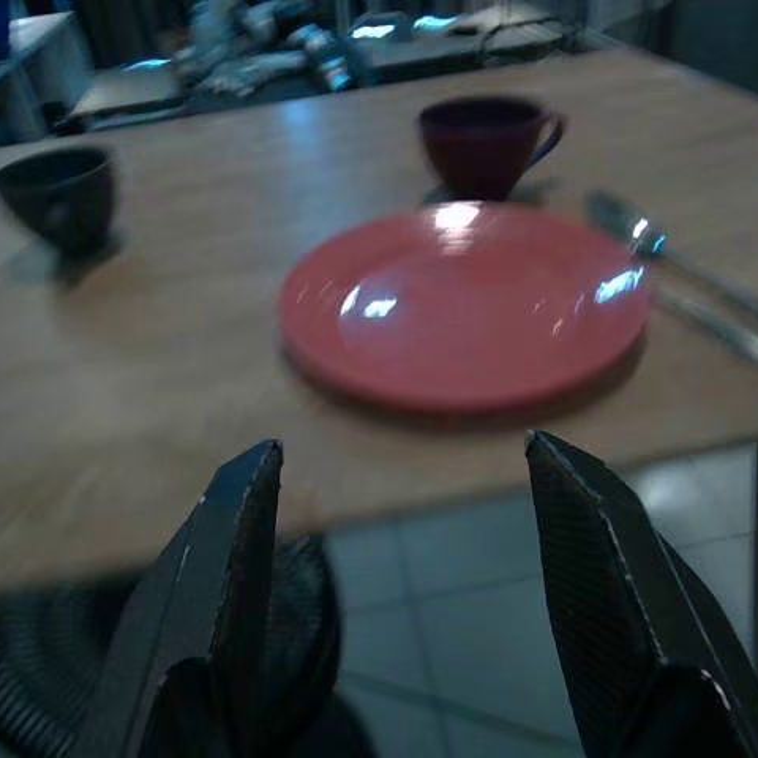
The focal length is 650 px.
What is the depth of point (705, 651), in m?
0.065
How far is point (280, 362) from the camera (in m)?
0.360
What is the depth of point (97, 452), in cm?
32.1
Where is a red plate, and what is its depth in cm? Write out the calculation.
Pixel: (450, 307)
Edge pixels: (280, 307), (648, 307)
Size in pixels = 648 - 280 = 368 px
Actual size ~ 19.8 cm
Distance = focal length * actual size / size in pixels = 650 * 19.8 / 368 = 35.0 cm
